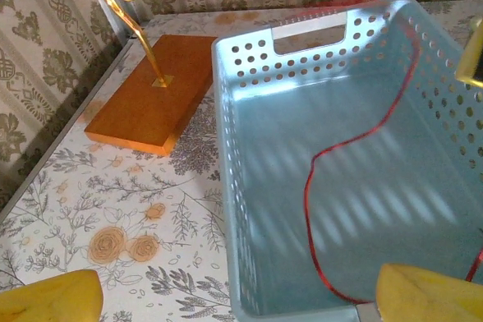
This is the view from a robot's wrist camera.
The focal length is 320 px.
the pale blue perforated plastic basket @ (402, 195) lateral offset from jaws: Right by 14.7 centimeters
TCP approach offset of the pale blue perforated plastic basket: 17.2 centimeters
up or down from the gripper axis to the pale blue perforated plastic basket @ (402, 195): Down
